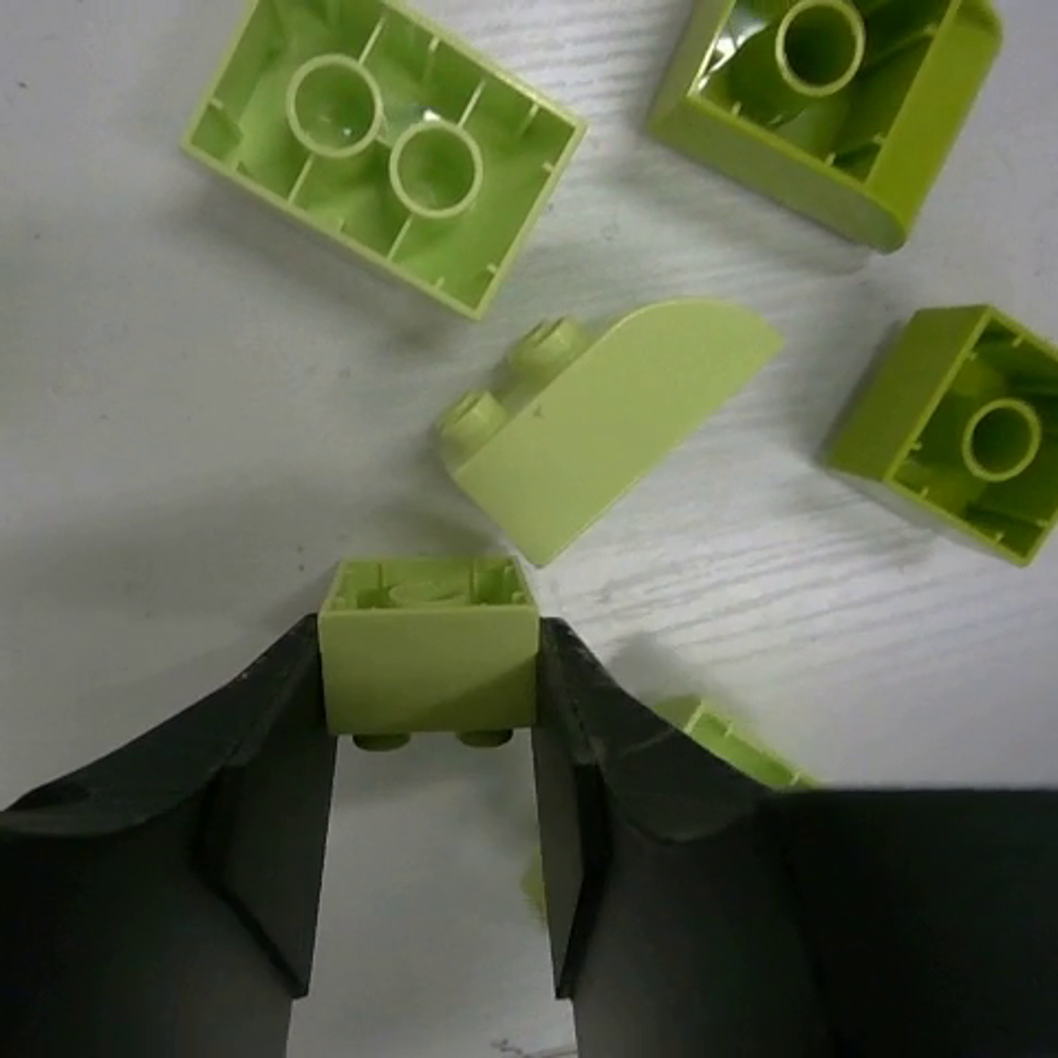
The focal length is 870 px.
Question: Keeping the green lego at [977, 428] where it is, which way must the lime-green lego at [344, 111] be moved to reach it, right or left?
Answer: Right.

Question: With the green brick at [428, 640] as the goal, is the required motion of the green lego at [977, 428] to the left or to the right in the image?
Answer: Left.

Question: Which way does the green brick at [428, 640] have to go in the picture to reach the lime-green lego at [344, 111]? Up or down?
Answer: Up.

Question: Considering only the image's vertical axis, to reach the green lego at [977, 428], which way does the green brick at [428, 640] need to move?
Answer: Up.

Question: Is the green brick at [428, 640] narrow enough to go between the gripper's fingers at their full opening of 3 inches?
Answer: Yes.

